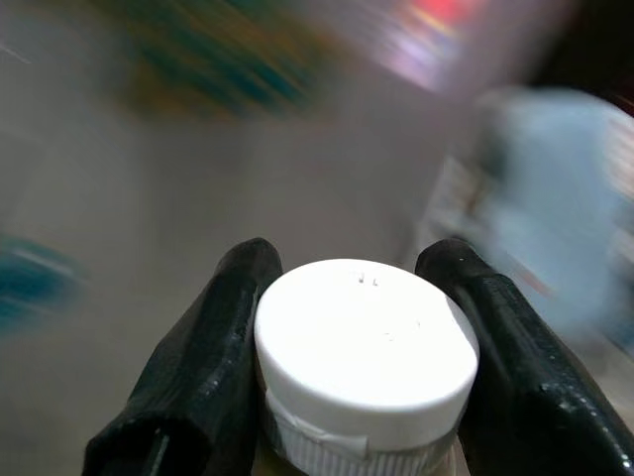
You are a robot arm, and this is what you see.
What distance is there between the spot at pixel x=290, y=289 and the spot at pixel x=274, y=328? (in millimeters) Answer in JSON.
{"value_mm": 11}
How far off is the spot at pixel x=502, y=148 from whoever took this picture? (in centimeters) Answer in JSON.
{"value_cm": 81.9}
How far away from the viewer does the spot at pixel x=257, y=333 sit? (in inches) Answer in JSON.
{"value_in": 2.5}
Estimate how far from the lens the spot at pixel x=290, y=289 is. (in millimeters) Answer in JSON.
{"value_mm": 75}
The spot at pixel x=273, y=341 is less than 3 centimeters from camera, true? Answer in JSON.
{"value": false}
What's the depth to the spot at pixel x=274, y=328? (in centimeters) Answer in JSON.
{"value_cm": 6.5}
